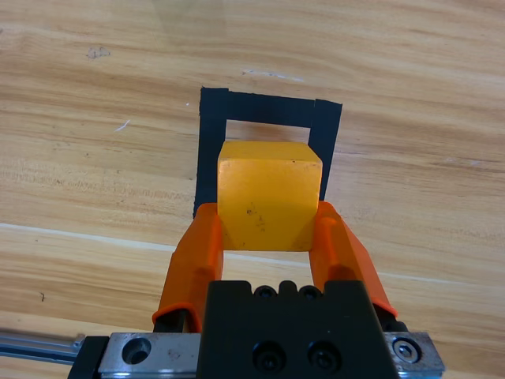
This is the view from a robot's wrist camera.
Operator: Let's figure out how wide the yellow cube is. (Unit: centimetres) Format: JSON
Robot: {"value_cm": 4.0}
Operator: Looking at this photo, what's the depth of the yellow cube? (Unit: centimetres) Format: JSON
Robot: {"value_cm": 12.1}
